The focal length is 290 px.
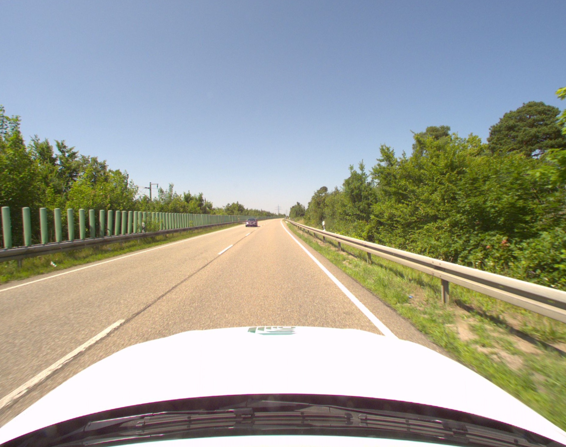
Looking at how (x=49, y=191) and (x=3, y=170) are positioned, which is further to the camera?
(x=49, y=191)

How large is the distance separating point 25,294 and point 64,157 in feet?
68.7

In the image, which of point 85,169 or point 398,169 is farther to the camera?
point 85,169

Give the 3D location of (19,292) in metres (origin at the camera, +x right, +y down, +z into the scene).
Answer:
(-5.69, 1.47, 6.10)

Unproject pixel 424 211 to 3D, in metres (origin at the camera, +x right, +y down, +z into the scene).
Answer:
(5.65, -0.50, 12.15)

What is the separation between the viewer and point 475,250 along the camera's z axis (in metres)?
8.94

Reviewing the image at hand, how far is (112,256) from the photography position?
11716mm

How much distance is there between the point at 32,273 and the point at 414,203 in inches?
550

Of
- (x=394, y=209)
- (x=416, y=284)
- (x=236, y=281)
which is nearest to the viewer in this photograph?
(x=416, y=284)

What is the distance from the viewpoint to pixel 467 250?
9.44 meters

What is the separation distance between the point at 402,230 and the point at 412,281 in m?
7.68

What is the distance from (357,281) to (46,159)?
81.4 ft

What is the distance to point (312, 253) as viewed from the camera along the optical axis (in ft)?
39.5

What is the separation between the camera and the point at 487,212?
30.0 feet

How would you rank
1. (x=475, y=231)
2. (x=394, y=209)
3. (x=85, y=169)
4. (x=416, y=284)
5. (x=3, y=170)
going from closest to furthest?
(x=416, y=284) < (x=475, y=231) < (x=3, y=170) < (x=394, y=209) < (x=85, y=169)

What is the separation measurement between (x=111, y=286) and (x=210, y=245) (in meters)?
9.31

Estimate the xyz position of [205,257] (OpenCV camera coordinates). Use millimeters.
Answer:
(-2979, 1273, 11142)

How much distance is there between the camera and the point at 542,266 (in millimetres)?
7437

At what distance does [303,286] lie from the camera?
21.2ft

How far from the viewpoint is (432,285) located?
5945mm

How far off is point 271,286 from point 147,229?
13.8m

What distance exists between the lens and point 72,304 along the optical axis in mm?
5086

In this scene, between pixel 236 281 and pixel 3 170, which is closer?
pixel 236 281
